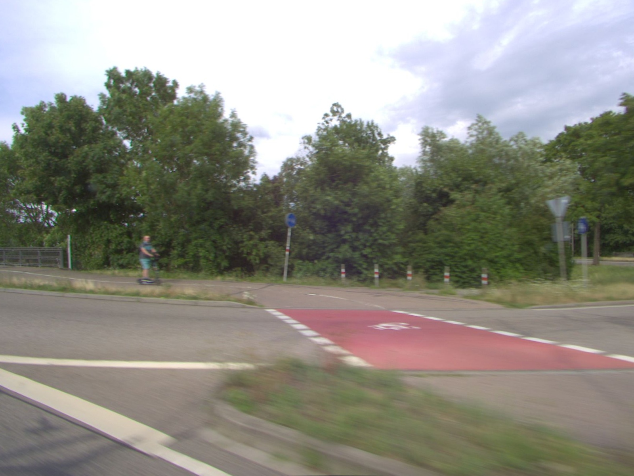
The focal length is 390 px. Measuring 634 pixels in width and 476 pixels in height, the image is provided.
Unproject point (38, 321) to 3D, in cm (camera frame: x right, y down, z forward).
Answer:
(-575, 166, 829)

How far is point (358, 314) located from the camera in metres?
9.57

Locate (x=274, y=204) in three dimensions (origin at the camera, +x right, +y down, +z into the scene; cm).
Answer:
(-235, -178, 2201)

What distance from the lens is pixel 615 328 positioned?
722 cm

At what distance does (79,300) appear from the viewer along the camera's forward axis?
11.9 meters

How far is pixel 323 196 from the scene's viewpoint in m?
15.6

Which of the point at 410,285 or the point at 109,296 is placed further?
the point at 410,285

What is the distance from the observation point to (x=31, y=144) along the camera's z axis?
59.4 ft

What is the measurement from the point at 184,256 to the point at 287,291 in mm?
7002

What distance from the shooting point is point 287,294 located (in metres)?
13.2

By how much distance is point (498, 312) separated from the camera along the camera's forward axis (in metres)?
10.1

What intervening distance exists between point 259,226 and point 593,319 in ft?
43.6

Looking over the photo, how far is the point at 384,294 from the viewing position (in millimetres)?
13208

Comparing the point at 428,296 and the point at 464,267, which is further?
the point at 464,267

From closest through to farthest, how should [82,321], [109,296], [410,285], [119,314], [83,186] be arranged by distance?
[82,321] < [119,314] < [109,296] < [410,285] < [83,186]

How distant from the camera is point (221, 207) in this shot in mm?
17848

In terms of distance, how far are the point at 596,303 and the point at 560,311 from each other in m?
2.23

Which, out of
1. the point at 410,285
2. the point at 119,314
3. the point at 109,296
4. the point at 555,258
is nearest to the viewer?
the point at 119,314

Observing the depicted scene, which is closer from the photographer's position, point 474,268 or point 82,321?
point 82,321

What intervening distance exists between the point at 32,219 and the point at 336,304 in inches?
986

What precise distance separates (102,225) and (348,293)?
1315cm

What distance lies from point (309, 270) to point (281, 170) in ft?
38.9

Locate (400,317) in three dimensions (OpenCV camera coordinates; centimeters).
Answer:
(197, 181, 905)
